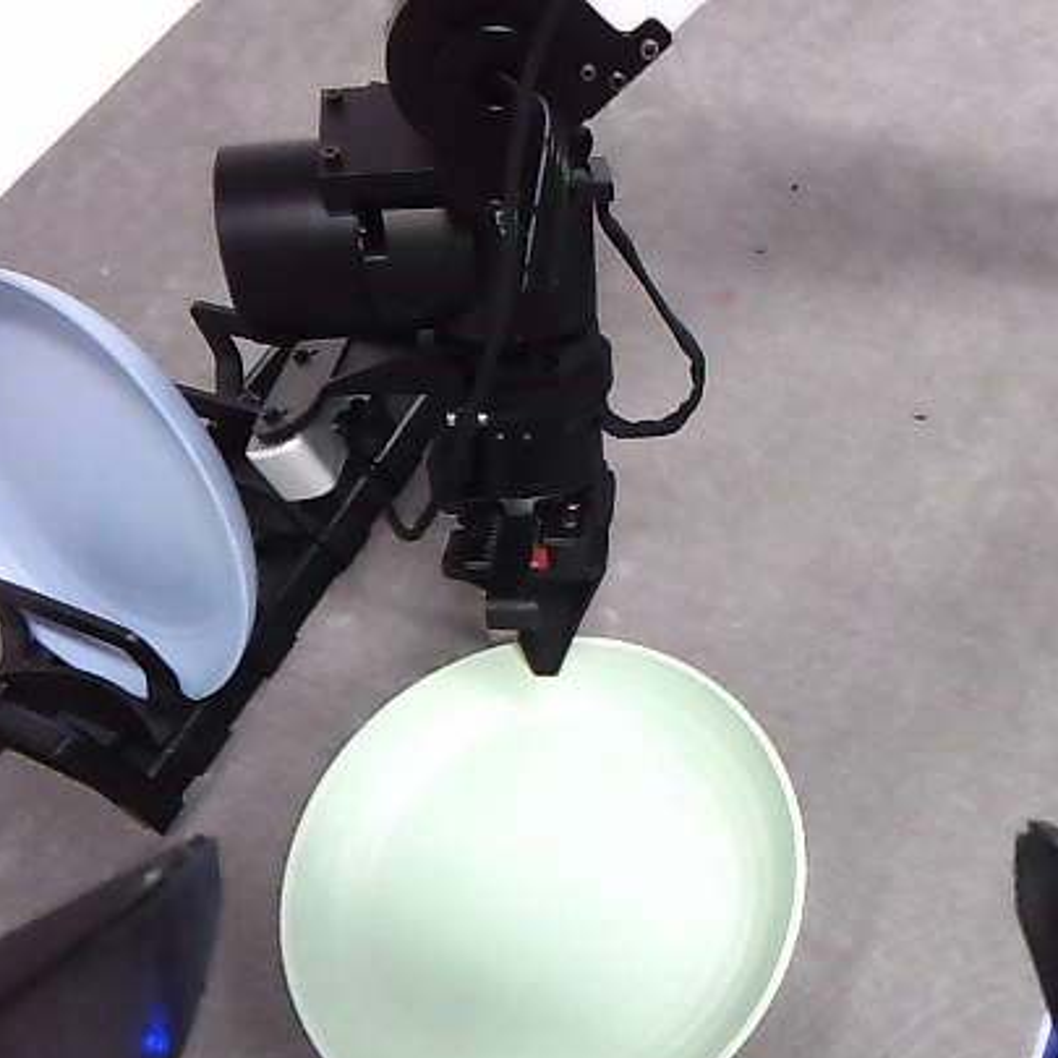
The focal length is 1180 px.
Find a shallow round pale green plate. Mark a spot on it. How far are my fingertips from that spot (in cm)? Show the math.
Where the fingertips would meet: pixel (620, 868), depth ≈ 13.3 cm
Shallow round pale green plate: pixel (544, 886), depth ≈ 46.1 cm
Forward = object depth - fingertip depth = 46.1 - 13.3 = 32.8 cm
Right of the fingertips ≈ -3.0 cm
Down from the fingertips ≈ 7.4 cm
Distance = √(forward² + right² + down²) = √(32.8² + (-3.0)² + 7.4²) = 33.8 cm
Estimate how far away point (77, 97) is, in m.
0.834
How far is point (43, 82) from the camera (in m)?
0.805
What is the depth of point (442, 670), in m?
0.503
